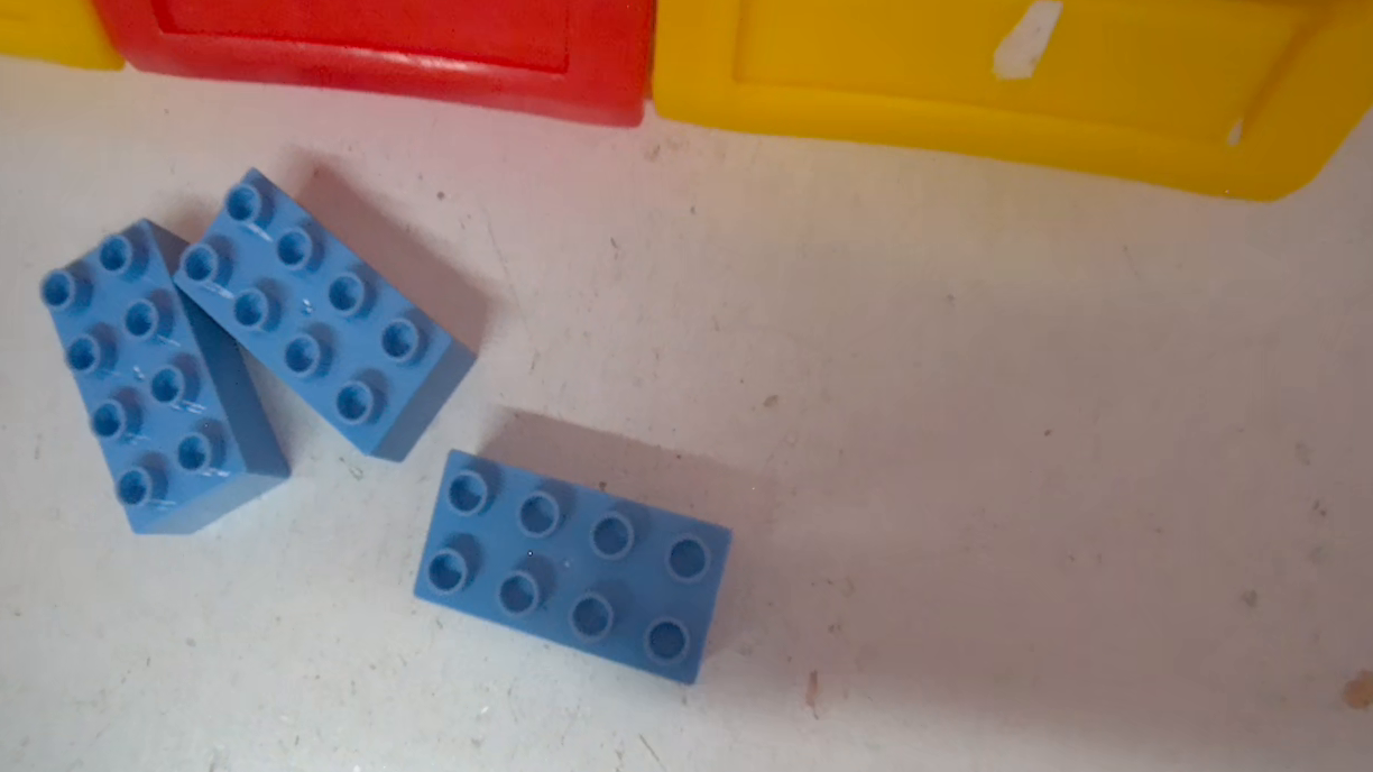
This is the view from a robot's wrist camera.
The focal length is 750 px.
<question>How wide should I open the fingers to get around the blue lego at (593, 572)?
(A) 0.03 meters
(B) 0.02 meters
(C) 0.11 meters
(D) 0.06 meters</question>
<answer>(A) 0.03 meters</answer>
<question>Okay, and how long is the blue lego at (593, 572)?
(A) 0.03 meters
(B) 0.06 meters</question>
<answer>(B) 0.06 meters</answer>
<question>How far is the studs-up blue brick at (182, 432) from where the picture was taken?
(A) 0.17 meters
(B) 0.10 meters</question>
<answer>(A) 0.17 meters</answer>
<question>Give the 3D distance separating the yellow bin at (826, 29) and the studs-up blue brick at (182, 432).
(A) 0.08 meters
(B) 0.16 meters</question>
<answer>(B) 0.16 meters</answer>
